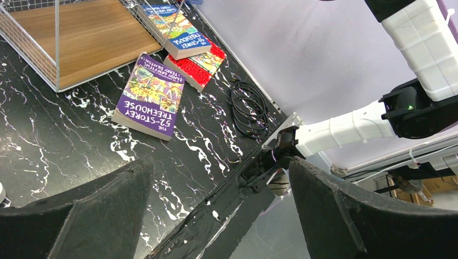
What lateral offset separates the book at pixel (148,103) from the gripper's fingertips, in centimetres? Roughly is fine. 17 cm left
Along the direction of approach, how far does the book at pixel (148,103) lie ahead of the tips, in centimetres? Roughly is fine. 31 cm
